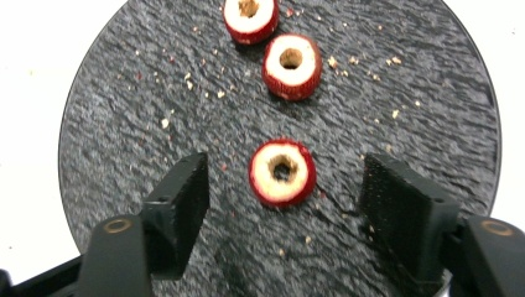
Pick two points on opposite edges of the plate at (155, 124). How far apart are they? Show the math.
True size ≈ 20.7 cm
Opposite edges: (60, 148), (499, 148)
Apparent size = 499 - 60 = 439 px
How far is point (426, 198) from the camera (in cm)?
6.5
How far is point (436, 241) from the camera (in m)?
0.065
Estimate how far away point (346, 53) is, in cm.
13.9
